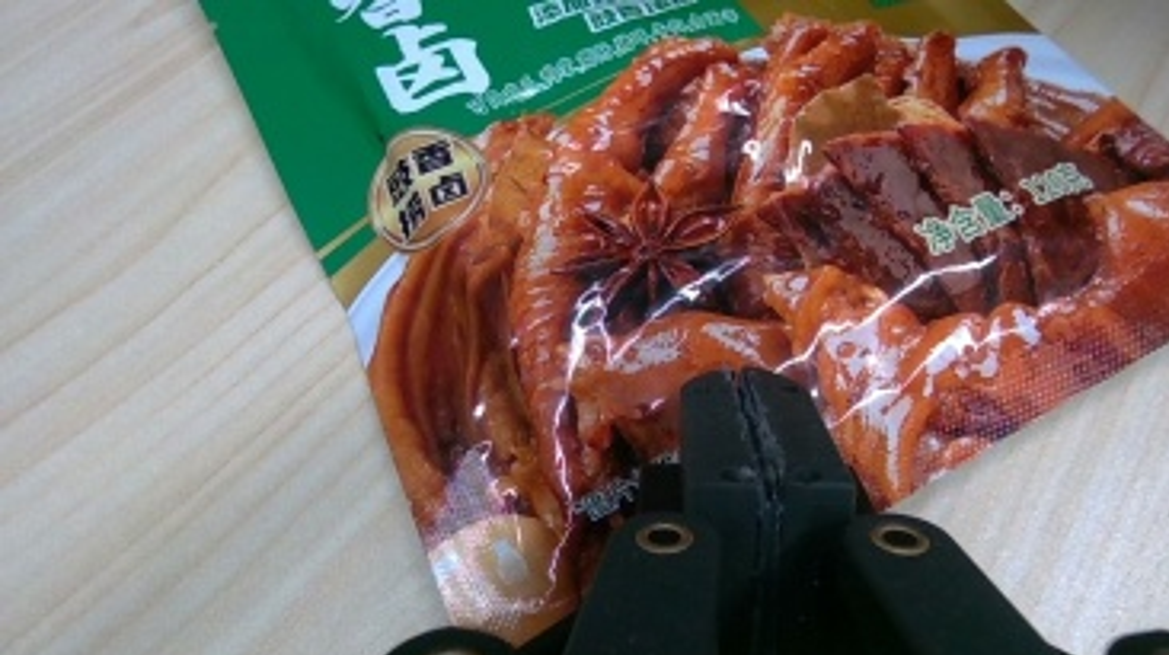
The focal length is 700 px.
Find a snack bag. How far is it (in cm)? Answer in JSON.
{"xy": [637, 193], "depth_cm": 12.8}
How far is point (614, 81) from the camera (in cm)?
13.9
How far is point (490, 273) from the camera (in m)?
0.121
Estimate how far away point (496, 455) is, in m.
0.111
